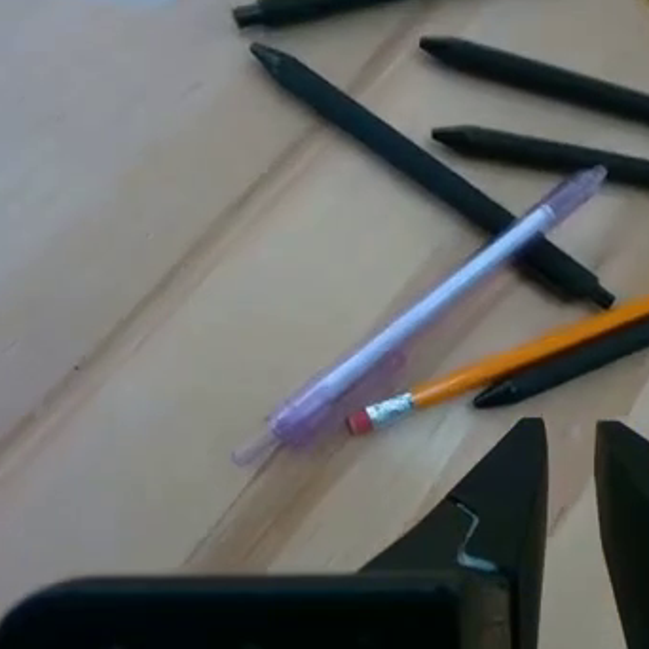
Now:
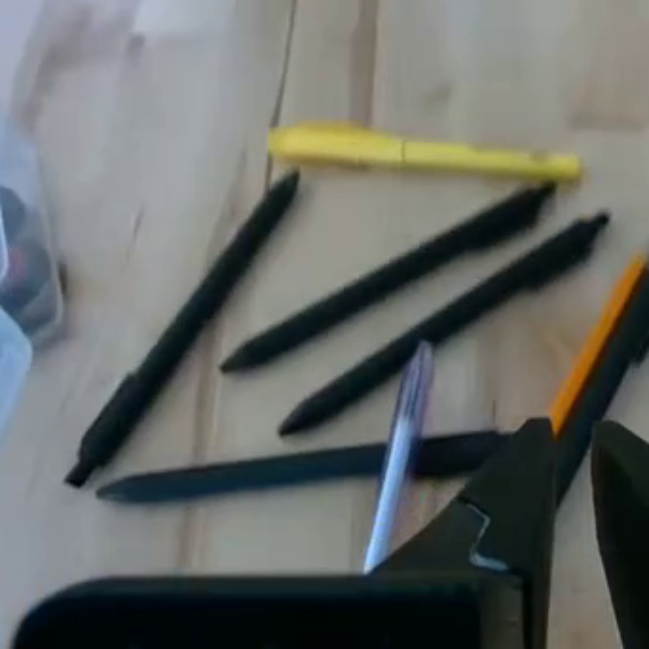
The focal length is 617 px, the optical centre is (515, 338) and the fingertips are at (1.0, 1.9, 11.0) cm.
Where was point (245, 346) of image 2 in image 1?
[453, 42]
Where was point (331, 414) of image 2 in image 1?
[484, 156]
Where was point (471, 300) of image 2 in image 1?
[644, 172]
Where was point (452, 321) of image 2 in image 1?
[621, 173]
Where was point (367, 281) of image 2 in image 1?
[585, 82]
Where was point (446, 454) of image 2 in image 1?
[553, 263]
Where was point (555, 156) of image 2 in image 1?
out of view
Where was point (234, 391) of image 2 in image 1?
[416, 69]
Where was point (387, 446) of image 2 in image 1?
[515, 220]
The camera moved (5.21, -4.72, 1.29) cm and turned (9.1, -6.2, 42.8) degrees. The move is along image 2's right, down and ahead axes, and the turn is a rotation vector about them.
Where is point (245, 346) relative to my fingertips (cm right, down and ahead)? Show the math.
Same point in image 1: (453, 42)
Lens distortion: small
Corrected for the turn = (453, 42) rotated by (-9.1, 6.2, -42.8) degrees = (378, 239)
Parallax in x = 378 - 245 = 133 px
Pixels from centre = 378 - 515 = -137 px
Depth = (focal length × move right - pixels from centre × move ahead) / parallax = (617 × 5.21 - (-137) × 1.29) / 133 = (3214.57 - (-176.73)) / 133 = 3391.3 / 133 = 25.5 cm
Right of the camera = (x - centre x) × depth / focal length = (245 - 515) × 25.5 / 617 = -11.2 cm
Down from the camera = (y - centre y) × depth / focal length = (346 - 338) × 25.5 / 617 = 0.3 cm
Offset = (right, down, depth) - fingertips = (-11.2, 0.3, 25.5) - (1.0, 1.9, 11.0) = (-12.2, -1.6, 14.5) cm
Is that point where the fingertips would close? no
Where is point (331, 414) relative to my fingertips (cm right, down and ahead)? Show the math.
Same point in image 1: (484, 156)
Lens distortion: small
Corrected for the turn = (484, 156) rotated by (-9.1, 6.2, -42.8) degrees = (468, 294)
Parallax in x = 468 - 331 = 137 px
Pixels from centre = 468 - 515 = -47 px
Depth = (focal length × move right - pixels from centre × move ahead) / parallax = (617 × 5.21 - (-47) × 1.29) / 137 = (3214.57 - (-60.63)) / 137 = 3275.2 / 137 = 23.9 cm
Right of the camera = (x - centre x) × depth / focal length = (331 - 515) × 23.9 / 617 = -7.1 cm
Down from the camera = (y - centre y) × depth / focal length = (414 - 338) × 23.9 / 617 = 2.9 cm
Offset = (right, down, depth) - fingertips = (-7.1, 2.9, 23.9) - (1.0, 1.9, 11.0) = (-8.1, 1.0, 12.9) cm
Is that point where the fingertips would close? no
